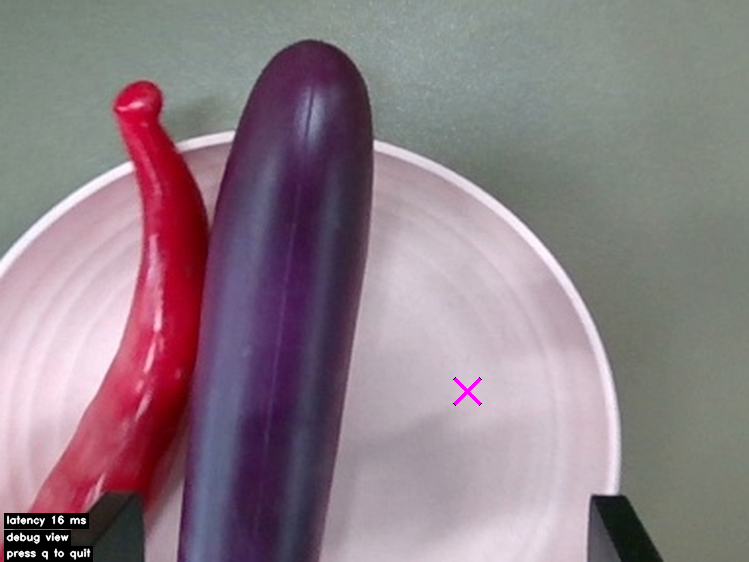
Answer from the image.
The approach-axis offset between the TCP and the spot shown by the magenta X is 0.08 metres.
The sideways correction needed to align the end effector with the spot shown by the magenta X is 0.03 metres to the right.
